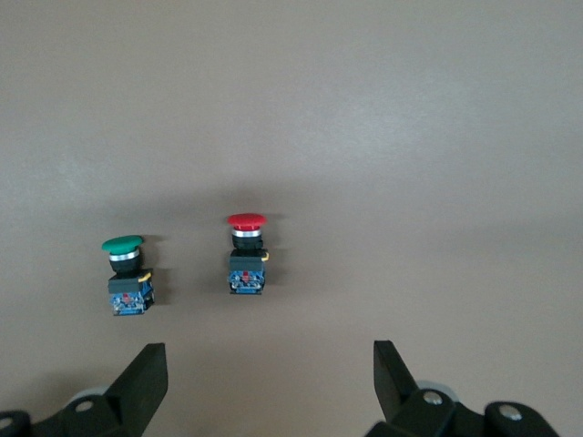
From the lens, the spot at pixel (508, 115) is about three hundred forty-four millimetres away.
A straight line from the spot at pixel (450, 43) to the spot at pixel (424, 229) would be one hundred eighty-three millimetres long.
The image puts the spot at pixel (424, 229) at a depth of three hundred sixty-five millimetres.
The spot at pixel (557, 395) is at a depth of three hundred ninety millimetres.
The scene depth at the spot at pixel (230, 359) is three hundred ninety-six millimetres.
